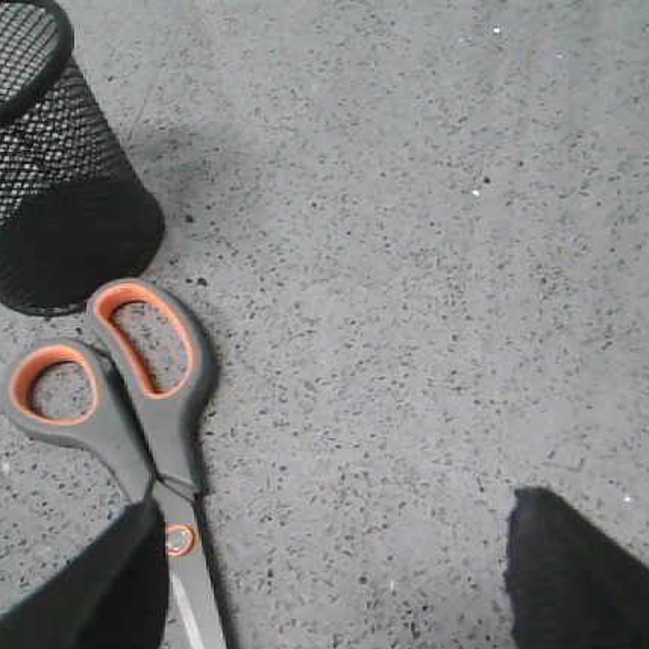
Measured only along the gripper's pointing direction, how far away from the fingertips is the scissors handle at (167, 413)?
~14.9 cm
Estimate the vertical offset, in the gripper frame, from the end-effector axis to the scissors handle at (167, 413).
down: 4.7 cm
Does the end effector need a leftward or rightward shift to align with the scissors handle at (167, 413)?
left
